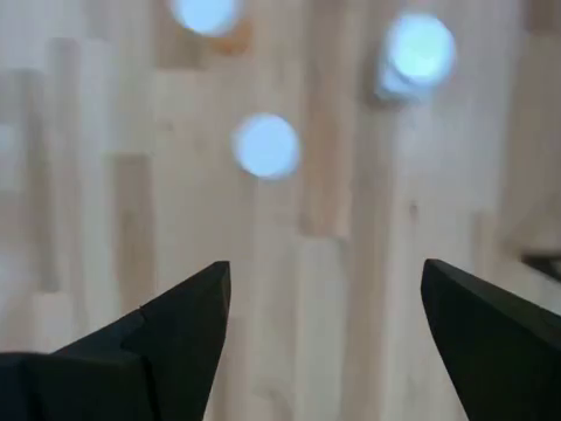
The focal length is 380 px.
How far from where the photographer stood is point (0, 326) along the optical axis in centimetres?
39.4

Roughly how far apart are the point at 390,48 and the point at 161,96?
7.95 inches

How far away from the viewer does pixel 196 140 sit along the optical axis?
344mm

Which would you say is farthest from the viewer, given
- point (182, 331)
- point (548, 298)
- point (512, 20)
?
point (548, 298)

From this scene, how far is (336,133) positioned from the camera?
1.086 feet

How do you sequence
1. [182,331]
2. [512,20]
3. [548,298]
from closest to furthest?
[182,331] < [512,20] < [548,298]

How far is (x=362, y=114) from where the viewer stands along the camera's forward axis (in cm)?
32.6

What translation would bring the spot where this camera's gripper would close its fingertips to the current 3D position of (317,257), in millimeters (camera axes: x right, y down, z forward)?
(20, 24, 241)

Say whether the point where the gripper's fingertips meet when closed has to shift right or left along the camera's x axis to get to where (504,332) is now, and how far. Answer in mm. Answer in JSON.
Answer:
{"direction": "right", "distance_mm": 27}

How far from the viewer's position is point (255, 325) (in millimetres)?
366

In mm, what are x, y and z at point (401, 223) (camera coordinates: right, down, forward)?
(108, 12, 337)

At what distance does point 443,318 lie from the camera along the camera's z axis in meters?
0.091

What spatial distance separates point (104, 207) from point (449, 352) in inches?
13.56

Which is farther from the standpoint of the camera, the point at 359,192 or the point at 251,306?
the point at 251,306

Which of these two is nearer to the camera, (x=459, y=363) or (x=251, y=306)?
(x=459, y=363)

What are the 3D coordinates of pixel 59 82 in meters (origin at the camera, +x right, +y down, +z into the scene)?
(-0.200, -0.115, 0.348)

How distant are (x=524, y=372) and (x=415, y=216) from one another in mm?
283

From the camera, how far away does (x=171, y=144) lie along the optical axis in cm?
34.7

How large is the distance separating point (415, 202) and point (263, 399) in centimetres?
24.2

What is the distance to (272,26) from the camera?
12.71 inches

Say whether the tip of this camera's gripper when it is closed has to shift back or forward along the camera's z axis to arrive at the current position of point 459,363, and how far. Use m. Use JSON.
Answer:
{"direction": "back", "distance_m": 0.024}

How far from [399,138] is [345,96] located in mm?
59

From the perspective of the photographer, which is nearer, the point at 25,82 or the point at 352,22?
the point at 352,22

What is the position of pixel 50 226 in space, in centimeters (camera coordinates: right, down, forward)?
(-22.1, 1.5, 37.1)

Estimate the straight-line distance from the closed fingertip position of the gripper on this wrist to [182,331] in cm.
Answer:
4.9

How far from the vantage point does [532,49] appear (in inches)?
11.97

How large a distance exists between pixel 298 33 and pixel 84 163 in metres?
0.226
